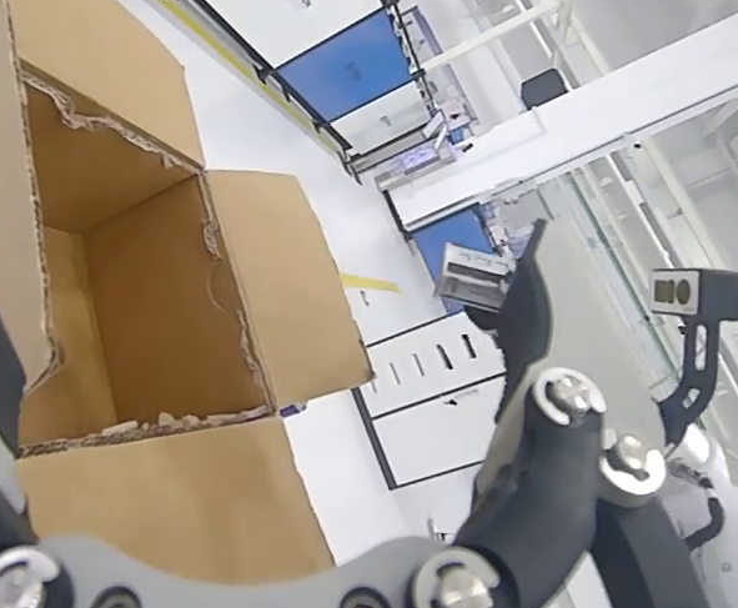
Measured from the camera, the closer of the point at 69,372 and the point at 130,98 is the point at 130,98.
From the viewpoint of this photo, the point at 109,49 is 16 in away.
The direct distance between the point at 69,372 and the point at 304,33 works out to 149 in.
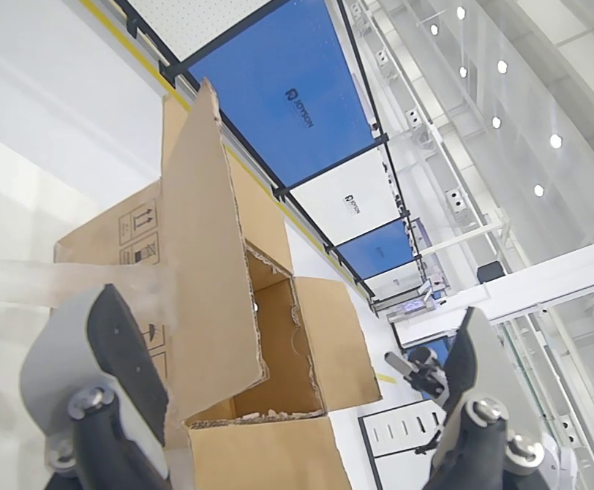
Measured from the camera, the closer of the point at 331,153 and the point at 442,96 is the point at 331,153.
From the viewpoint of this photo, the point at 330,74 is 101 in away.
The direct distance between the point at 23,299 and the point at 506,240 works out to 283 in.
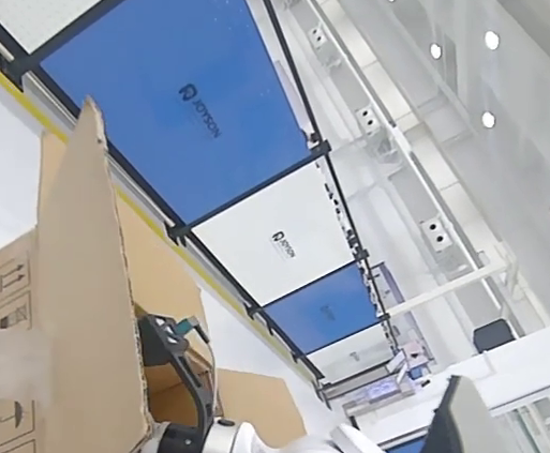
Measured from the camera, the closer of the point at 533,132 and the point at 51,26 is the point at 51,26.
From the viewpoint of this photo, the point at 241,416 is 22 in away.
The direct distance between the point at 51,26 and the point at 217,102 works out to 34 in.
